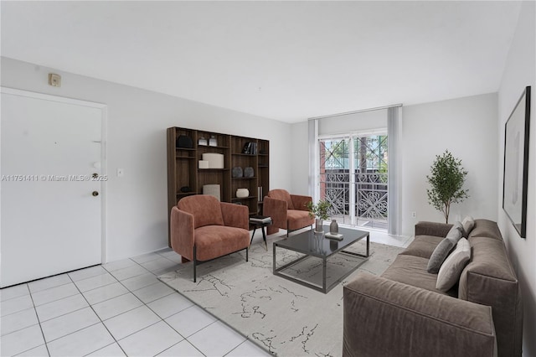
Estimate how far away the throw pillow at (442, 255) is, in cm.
211.3
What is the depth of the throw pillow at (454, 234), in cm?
234.6
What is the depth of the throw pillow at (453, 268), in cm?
170.4
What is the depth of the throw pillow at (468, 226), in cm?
269.4
